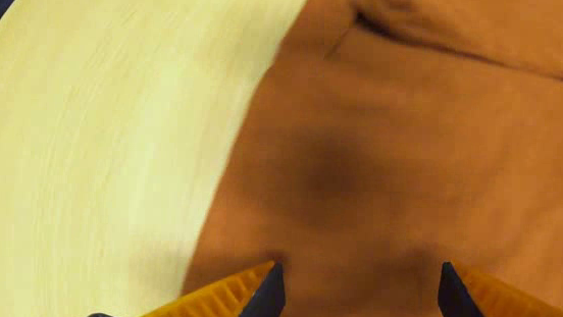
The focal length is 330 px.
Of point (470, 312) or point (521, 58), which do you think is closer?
point (470, 312)

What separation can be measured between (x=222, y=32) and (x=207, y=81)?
45mm

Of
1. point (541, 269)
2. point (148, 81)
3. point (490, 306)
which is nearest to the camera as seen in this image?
point (490, 306)

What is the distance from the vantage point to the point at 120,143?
0.216 meters

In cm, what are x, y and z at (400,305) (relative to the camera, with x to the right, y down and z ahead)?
(6.4, 10.0, 16.5)

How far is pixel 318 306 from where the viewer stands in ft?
0.563

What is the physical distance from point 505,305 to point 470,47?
0.191 m

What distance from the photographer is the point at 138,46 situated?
0.232m

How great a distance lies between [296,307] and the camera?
6.80 inches

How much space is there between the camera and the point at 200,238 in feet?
0.636

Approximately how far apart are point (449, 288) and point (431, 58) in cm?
16.8

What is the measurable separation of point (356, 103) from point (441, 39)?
83mm

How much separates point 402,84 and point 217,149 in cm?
12.7

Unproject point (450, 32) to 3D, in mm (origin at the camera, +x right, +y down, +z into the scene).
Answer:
(113, -101, 189)

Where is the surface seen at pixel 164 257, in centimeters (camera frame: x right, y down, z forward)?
(-7.9, 7.2, 19.5)

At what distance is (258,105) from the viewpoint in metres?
0.205

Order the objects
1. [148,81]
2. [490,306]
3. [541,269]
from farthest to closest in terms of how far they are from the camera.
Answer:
[148,81] → [541,269] → [490,306]

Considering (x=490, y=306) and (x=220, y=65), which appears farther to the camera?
(x=220, y=65)

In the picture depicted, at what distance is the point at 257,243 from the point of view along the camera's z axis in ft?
0.612

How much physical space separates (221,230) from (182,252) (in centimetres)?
3.3

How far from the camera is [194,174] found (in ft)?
0.670

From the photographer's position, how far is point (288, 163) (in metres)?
0.195

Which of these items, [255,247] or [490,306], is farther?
[255,247]
